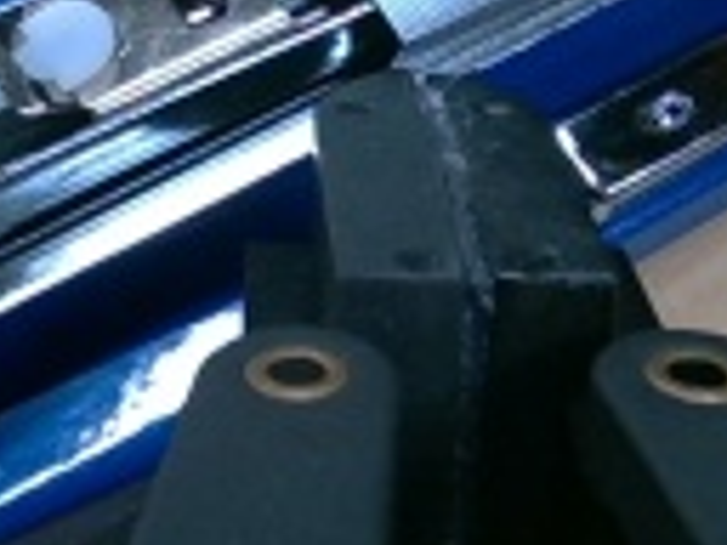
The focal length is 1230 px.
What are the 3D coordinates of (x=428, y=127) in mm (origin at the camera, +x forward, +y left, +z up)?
(90, -5, 11)

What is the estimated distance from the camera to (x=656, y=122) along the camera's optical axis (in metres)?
0.124

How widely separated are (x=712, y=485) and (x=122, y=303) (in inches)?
1.81

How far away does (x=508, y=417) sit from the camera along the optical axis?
7.9cm

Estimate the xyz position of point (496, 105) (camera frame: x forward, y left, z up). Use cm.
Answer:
(9.3, -1.0, 1.3)

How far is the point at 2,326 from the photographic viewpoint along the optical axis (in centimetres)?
9.5

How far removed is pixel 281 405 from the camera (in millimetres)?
69

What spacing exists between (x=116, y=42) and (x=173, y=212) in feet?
0.049

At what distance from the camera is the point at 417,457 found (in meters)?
0.079

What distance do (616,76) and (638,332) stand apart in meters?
0.054

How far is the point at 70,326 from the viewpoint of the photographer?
0.312ft

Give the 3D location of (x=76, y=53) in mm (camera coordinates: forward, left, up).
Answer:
(94, 23, 17)

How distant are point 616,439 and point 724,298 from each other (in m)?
0.070

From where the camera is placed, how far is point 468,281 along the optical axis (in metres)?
0.076

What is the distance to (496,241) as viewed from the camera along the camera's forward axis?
79mm

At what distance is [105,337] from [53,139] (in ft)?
0.053

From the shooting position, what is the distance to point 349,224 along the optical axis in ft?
0.264
